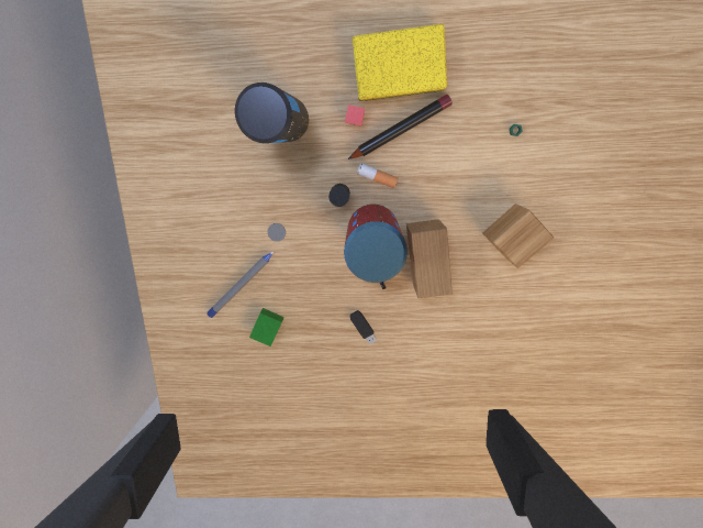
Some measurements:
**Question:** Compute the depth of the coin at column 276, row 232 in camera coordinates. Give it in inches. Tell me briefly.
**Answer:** It's roughly 21.4 inches from the lens.

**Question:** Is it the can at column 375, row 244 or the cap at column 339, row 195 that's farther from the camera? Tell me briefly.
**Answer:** That would be the cap.

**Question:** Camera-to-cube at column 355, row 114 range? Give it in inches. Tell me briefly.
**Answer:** Looks like 18.9 inches.

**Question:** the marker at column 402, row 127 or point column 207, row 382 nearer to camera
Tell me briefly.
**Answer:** That's the marker at column 402, row 127.

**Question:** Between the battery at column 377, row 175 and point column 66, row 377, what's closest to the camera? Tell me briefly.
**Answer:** It's the battery at column 377, row 175.

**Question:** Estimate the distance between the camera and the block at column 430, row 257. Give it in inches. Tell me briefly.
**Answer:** Depth: 19.3 inches.

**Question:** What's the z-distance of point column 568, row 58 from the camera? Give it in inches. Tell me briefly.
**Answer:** It's 18.7 inches away.

